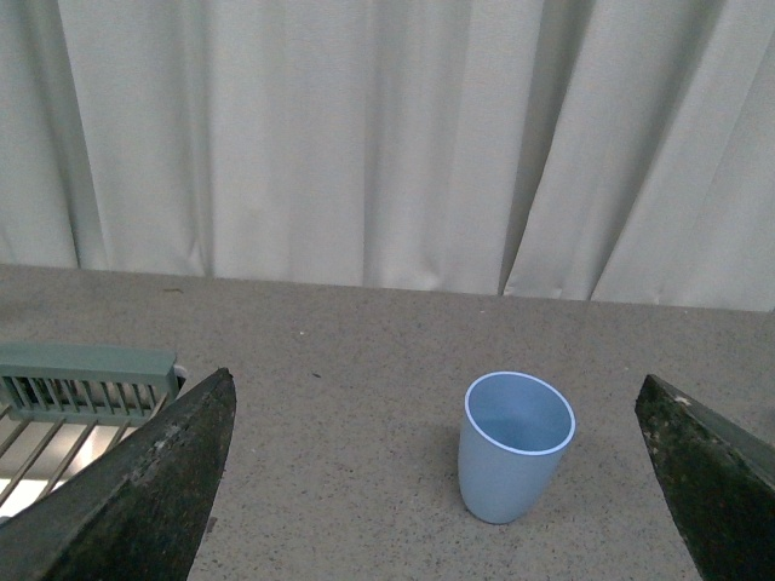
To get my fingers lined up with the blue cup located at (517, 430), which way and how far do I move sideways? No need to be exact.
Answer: 97 mm right, approximately.
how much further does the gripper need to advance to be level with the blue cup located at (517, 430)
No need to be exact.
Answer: Still 210 mm.
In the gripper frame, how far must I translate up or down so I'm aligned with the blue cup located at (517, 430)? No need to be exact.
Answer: You need 226 mm down.
